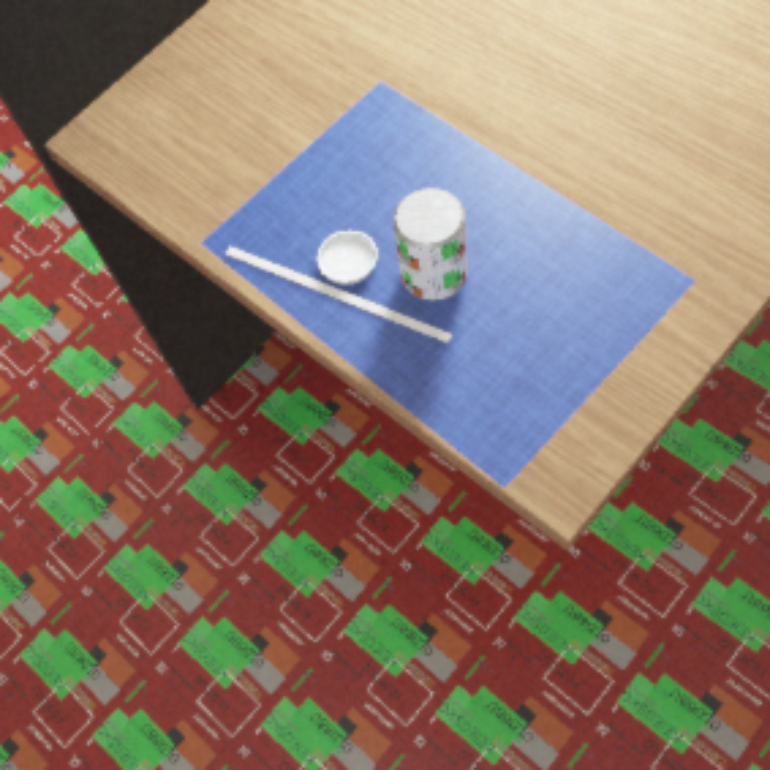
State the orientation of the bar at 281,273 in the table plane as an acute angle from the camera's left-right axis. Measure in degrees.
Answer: 27
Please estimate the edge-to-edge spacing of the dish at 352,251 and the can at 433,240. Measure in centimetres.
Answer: 2.8
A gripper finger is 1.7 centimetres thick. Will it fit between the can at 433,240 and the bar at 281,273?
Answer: yes
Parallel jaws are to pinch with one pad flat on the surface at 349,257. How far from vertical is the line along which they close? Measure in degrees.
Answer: 0
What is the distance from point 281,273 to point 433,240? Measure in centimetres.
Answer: 21.1
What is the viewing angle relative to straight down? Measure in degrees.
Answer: 27
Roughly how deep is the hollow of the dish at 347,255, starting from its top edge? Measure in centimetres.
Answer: 1.0
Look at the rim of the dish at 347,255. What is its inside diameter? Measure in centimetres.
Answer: 6.3
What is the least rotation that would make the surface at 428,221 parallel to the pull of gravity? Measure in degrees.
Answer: 90
